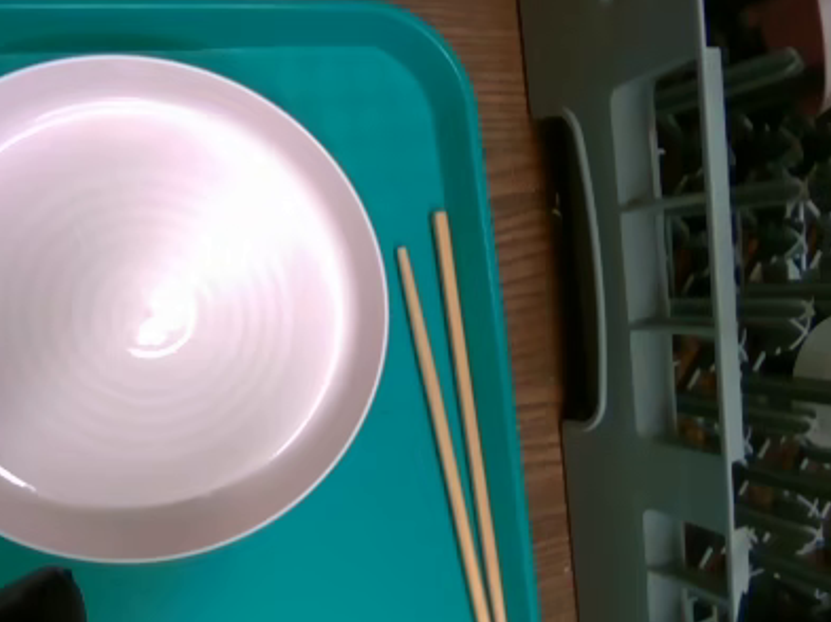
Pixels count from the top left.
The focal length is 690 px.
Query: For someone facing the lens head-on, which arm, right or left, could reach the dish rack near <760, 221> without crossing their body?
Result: left
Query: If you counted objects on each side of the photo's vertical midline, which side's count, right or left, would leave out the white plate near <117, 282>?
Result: right
